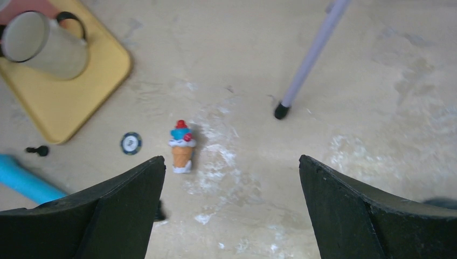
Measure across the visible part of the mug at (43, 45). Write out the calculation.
Physical size ≈ 8.8 cm
Opposite edges: (43, 71), (44, 15)
Size in the image = √((44 − 43)² + (71 − 15)²) = 56 px
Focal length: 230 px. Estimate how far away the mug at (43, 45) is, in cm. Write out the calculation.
Distance from the camera = focal length × physical size / size in the image = 230 × 8.8 / 56 = 36.1 cm
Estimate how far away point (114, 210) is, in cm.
8.9
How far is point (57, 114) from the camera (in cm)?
43.6
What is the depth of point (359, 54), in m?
0.340
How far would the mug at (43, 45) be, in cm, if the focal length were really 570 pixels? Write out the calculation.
Distance from the camera = focal length × physical size / size in the image = 570 × 8.8 / 56 = 89.6 cm
